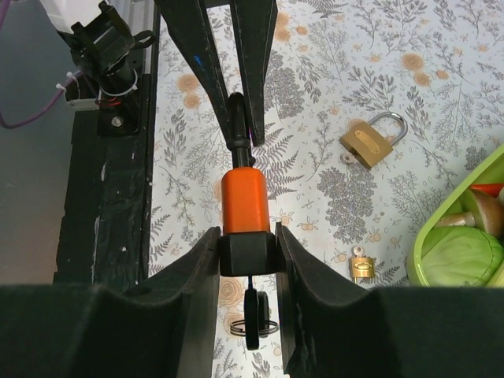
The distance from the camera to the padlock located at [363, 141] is 47.5 centimetres.
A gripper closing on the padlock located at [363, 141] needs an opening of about 6.3 centimetres.
